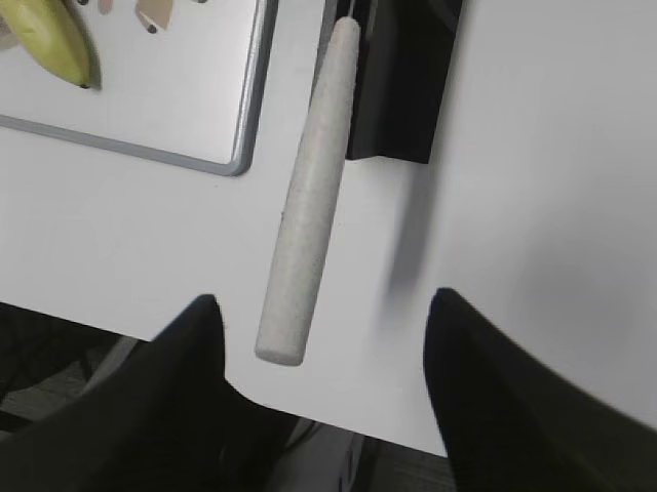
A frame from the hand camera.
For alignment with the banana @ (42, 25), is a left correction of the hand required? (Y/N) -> Y
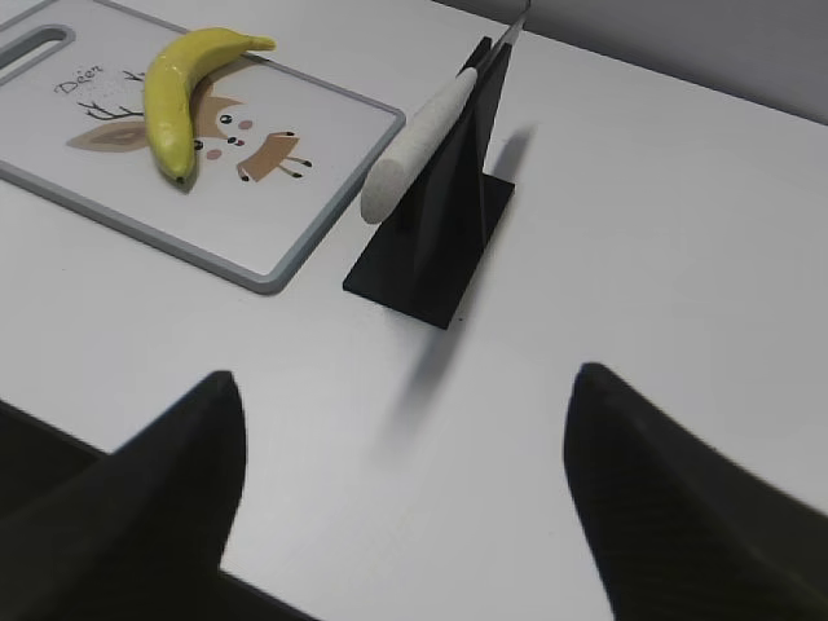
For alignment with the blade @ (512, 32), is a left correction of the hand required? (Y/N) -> N
